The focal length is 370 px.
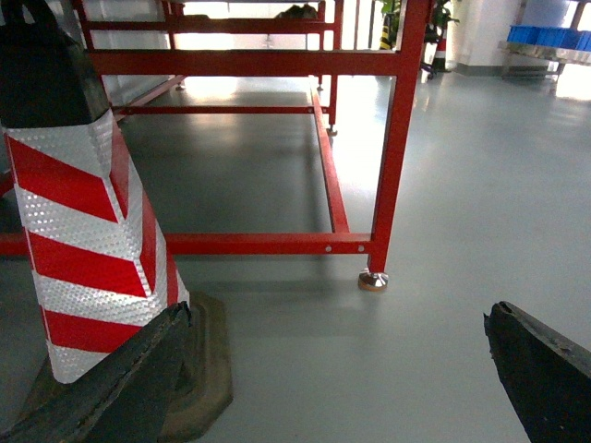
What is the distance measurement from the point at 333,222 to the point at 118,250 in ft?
1.98

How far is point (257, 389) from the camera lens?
70.6cm

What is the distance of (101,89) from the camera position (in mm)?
448

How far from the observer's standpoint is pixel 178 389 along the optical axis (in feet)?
2.18

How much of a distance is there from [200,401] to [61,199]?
1.343 feet

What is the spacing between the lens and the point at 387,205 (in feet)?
2.81

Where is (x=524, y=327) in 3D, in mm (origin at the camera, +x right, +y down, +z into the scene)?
(52, 23, 87)

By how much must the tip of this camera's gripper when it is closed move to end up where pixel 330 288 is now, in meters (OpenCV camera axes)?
(0.064, 0.133, 0.878)

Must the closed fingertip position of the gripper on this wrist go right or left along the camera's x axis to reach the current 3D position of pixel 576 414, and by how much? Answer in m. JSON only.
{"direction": "right", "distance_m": 0.044}

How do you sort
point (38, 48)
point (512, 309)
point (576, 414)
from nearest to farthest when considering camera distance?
point (576, 414) → point (512, 309) → point (38, 48)

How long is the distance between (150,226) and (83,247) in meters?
0.11

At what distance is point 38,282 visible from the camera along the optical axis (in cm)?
50.9

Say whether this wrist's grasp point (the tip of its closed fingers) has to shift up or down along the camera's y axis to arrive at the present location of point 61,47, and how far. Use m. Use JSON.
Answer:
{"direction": "up", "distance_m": 0.220}

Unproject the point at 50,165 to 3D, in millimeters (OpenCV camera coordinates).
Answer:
(-306, -77, 449)

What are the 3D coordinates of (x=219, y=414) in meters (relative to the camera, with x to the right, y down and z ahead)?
(-0.147, 0.331, 0.658)

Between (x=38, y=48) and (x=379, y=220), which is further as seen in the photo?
(x=379, y=220)

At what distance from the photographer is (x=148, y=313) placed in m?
0.55

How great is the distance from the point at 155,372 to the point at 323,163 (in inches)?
52.38

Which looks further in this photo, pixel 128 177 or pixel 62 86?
pixel 128 177

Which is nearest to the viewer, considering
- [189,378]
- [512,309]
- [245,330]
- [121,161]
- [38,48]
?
[512,309]

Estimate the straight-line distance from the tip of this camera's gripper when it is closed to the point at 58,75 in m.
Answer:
0.48

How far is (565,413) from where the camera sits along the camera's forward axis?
75mm

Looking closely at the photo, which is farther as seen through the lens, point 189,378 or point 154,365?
point 189,378

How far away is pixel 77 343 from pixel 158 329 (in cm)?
57.4

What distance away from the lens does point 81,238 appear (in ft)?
1.64

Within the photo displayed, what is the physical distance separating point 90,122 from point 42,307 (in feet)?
0.83

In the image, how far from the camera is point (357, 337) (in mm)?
826
